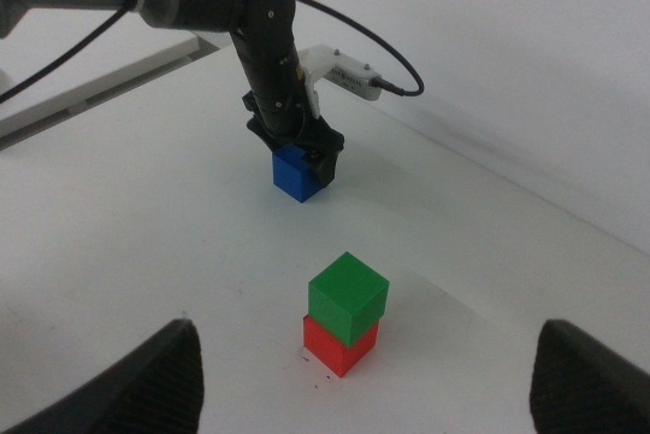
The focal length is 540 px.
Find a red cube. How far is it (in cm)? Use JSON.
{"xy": [340, 356], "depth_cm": 49.2}
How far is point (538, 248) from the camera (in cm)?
64.0
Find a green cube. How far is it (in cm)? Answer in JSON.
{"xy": [347, 288], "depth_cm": 45.7}
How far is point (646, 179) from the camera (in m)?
0.59
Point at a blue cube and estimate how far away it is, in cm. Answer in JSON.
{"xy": [294, 176], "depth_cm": 63.6}
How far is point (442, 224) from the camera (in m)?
0.65
